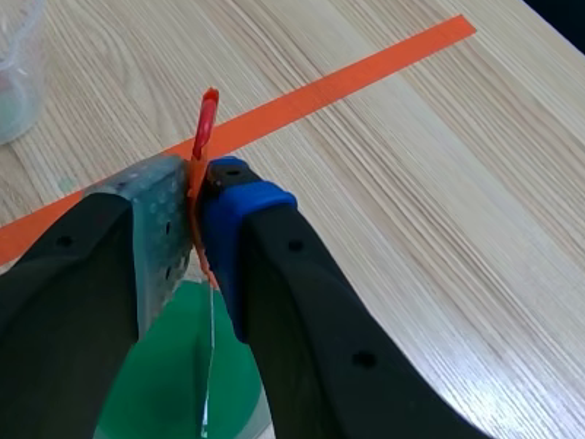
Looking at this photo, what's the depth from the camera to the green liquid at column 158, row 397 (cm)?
About 25.5 cm.
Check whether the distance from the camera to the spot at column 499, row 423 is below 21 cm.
no
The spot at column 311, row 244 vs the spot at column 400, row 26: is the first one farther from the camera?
no
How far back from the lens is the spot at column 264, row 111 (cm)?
Somewhere near 35.9 cm.
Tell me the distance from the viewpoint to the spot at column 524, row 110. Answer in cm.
It's 40.6 cm away.
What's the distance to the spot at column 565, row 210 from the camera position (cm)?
Maybe 37.7 cm.
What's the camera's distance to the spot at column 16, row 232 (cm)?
It's 29.2 cm away.
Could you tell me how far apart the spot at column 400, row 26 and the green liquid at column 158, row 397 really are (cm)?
Roughly 30.8 cm in a straight line.
